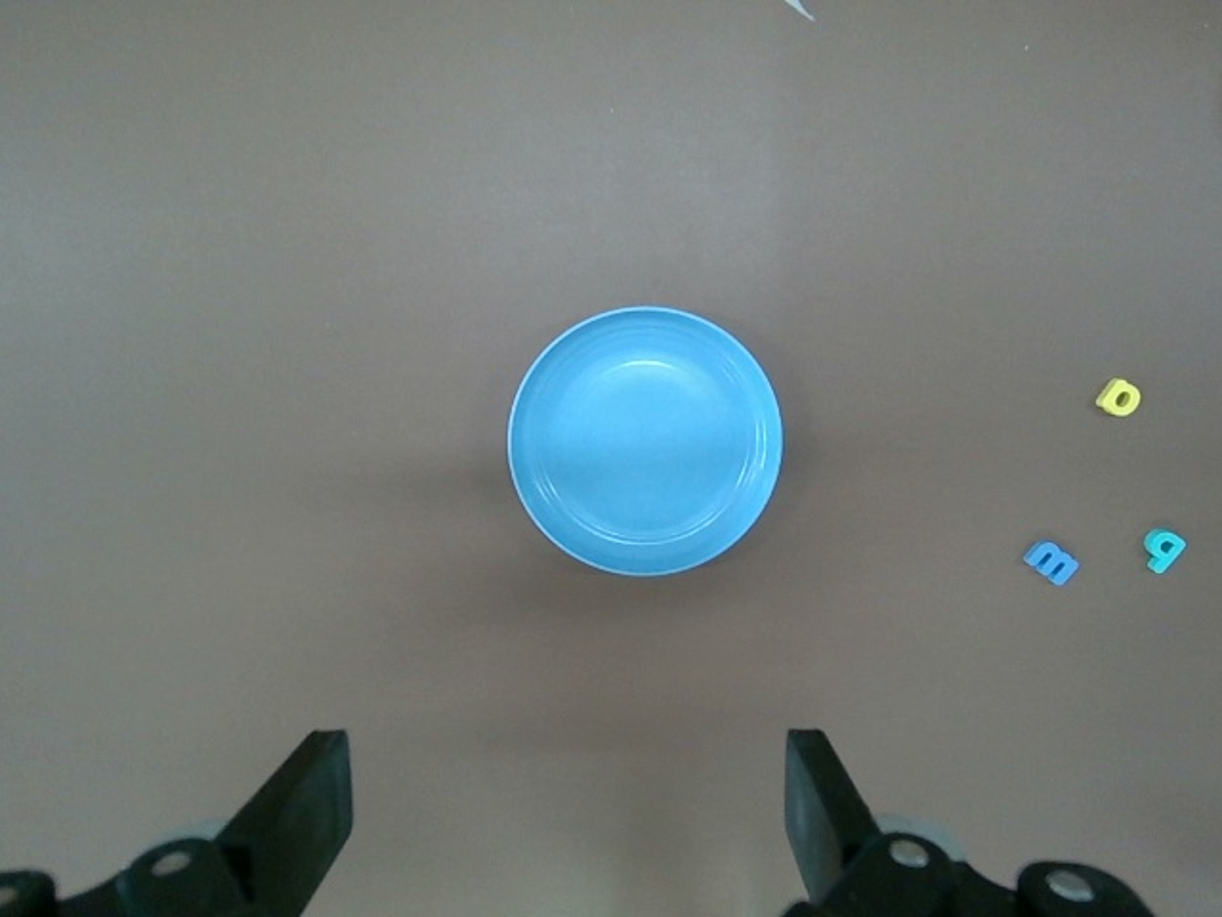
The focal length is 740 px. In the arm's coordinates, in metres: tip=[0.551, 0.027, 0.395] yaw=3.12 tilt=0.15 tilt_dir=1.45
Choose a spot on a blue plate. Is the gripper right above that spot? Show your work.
Blue plate: pixel (644, 440)
Where the gripper would land: (610, 423)
Error right in the picture: about 0.024 m
Error up in the picture: about -0.013 m
Picture right, in the arm's axes = (cos(yaw), sin(yaw)) = (cos(3.12), sin(3.12)) = (-1.000, 0.022)
Picture up, in the arm's axes = (-sin(yaw), cos(yaw)) = (-0.022, -1.000)
Move = error right * picture right + error up * picture up = 0.024 * (-1.000, 0.022) + (-0.013) * (-0.022, -1.000) = (-0.024, 0.014) m
Target = tip + move = (0.551, 0.027) + (-0.024, 0.014) = (0.527, 0.041) m
Length of the move = sqrt((-0.024)^2 + 0.014^2) = 0.028 m
Lined up (within 0.02 m)? 0.028 >= 0.02, so no
